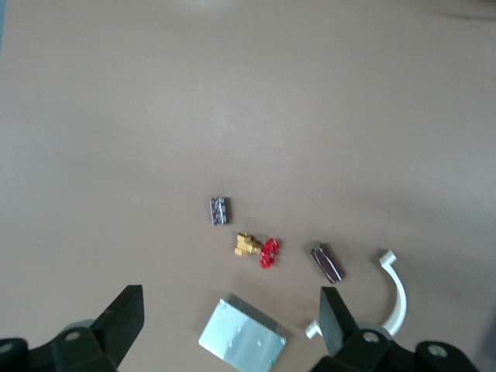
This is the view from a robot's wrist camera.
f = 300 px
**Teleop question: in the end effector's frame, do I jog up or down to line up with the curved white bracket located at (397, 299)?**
down

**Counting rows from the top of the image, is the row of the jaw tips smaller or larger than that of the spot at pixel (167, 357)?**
Smaller.

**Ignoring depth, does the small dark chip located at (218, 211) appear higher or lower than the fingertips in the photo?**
Higher.

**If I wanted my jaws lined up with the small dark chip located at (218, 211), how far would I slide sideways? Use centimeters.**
4.4 to the left

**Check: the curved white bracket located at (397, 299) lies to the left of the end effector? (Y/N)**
N.

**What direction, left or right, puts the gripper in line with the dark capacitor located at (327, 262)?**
right

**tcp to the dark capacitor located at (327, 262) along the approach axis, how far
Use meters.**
0.315

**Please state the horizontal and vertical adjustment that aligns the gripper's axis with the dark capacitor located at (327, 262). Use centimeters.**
13.4 to the right, 8.4 down

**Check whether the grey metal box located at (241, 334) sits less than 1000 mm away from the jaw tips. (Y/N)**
Y.

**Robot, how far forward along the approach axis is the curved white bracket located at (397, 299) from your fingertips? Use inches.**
11.9

